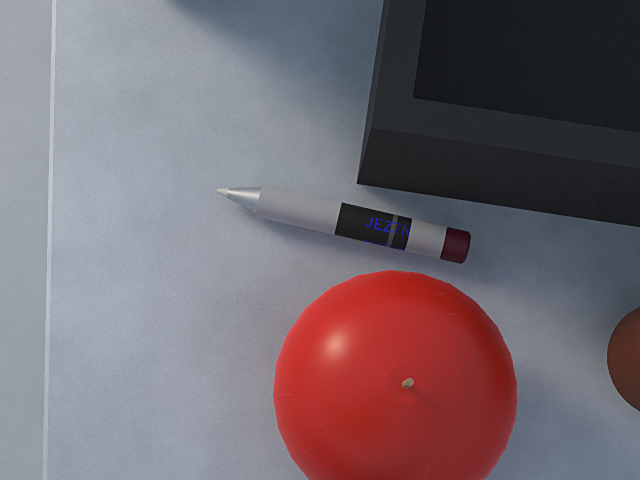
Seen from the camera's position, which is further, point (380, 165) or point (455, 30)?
point (455, 30)

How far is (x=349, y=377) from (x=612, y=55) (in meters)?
0.18

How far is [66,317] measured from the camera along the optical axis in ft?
1.39

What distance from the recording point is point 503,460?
417mm

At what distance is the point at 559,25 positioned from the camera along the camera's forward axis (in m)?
0.45

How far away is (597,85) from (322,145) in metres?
0.11

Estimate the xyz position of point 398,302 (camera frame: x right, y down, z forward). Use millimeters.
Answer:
(25, 20, 358)

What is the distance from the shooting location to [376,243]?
42.4 centimetres

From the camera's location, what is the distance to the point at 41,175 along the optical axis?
1075 mm

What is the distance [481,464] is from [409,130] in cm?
10.8

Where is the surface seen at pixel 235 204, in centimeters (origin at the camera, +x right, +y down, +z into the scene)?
(-3.2, -1.4, 43.3)

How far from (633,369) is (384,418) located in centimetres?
10.3

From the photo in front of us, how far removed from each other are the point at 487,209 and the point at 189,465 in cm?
14.7

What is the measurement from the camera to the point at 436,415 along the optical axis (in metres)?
0.35

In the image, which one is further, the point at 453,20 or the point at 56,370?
the point at 453,20

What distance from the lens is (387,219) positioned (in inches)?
16.58

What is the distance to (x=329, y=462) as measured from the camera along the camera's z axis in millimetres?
354

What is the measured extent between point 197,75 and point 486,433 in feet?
0.60

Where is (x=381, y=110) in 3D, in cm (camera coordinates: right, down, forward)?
(2.0, -4.1, 36.3)

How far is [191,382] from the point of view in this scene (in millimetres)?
419
